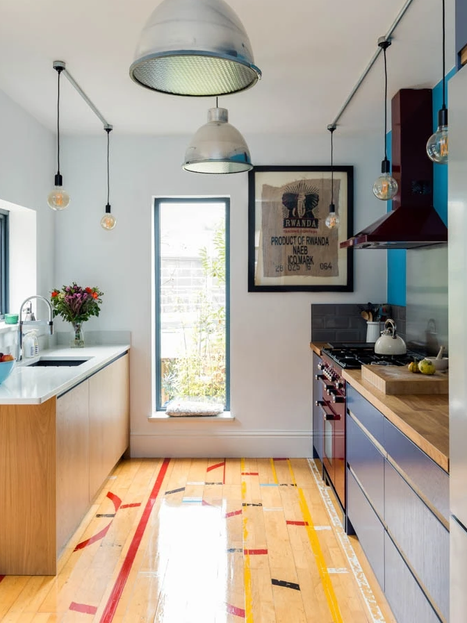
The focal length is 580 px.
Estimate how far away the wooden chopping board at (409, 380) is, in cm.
267.0
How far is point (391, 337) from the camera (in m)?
3.742
